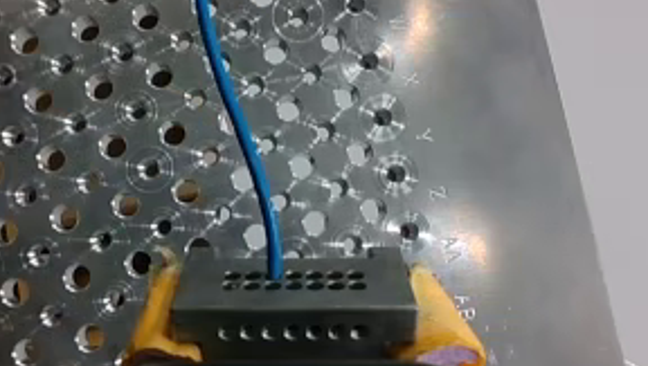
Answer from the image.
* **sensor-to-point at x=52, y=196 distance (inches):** 8.5
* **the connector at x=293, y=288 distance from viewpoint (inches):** 4.3
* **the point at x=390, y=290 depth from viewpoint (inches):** 4.2
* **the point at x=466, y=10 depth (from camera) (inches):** 9.4
